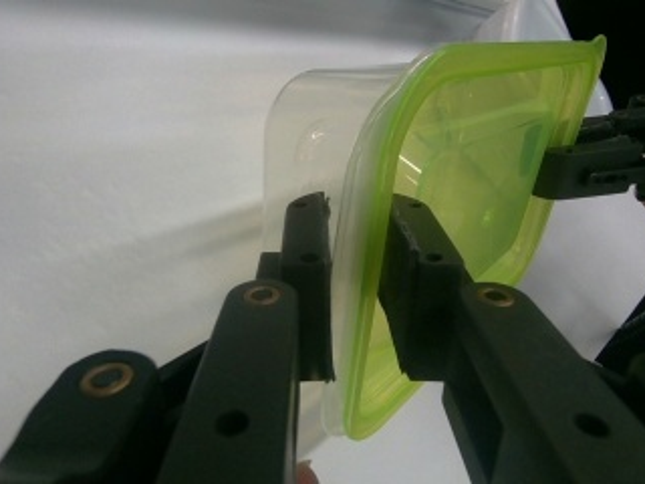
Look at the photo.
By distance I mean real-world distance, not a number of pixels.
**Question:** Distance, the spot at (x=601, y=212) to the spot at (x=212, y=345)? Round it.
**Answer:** 49 cm

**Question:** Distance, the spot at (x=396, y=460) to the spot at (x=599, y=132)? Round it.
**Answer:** 18 cm

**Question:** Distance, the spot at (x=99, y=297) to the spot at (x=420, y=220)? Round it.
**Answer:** 11 cm

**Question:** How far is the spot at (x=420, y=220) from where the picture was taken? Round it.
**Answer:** 10 cm

